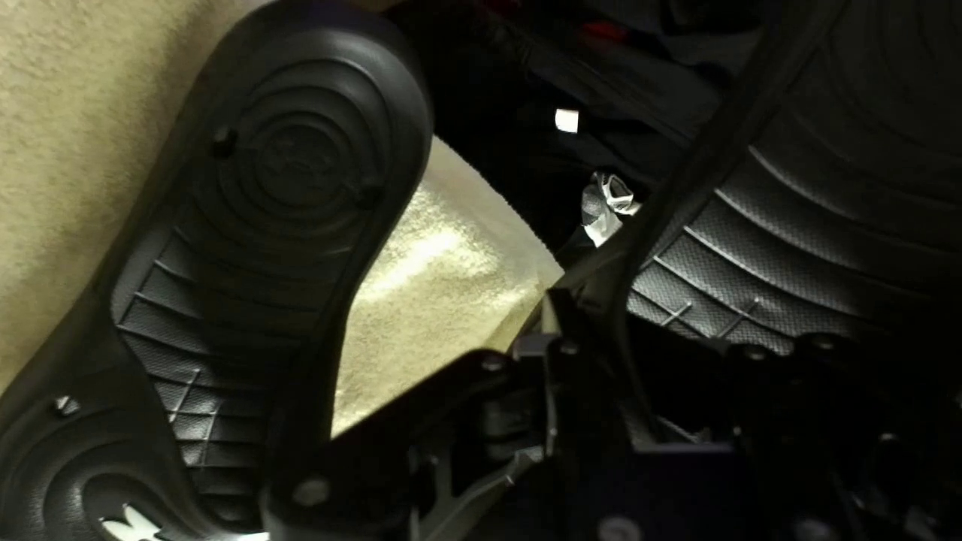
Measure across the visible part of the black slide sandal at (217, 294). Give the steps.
True size ~ 9.7 cm
Edges: (119, 237), (337, 365)
Size in pixels = sqrt((337 - 119)**2 + (365 - 237)**2) = 253 px
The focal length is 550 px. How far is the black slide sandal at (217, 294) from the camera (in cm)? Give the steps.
Depth = focal length * true size / size in pixels = 550 * 9.7 / 253 = 21.1 cm
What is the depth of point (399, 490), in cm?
8.7
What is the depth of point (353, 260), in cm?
22.6
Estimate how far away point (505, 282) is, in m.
0.310
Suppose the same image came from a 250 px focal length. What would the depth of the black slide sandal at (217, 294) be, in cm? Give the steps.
Depth = focal length * true size / size in pixels = 250 * 9.7 / 253 = 9.6 cm
